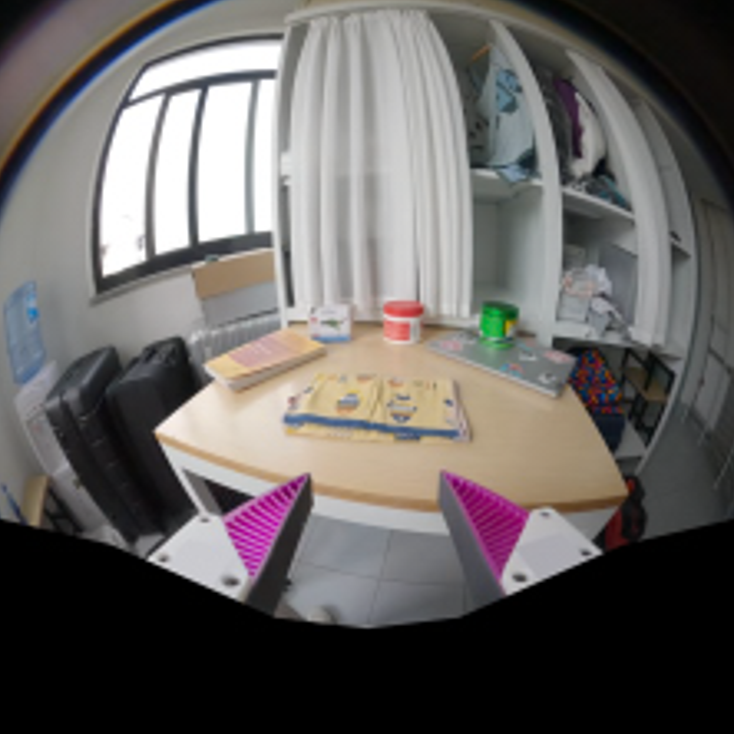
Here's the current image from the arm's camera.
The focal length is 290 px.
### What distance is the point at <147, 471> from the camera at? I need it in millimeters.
Approximately 806 millimeters.

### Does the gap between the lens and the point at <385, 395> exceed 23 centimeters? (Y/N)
Y

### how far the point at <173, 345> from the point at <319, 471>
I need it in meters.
Around 0.983 meters.

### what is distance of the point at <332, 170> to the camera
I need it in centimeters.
61.3 centimeters or so.

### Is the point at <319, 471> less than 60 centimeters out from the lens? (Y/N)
Y

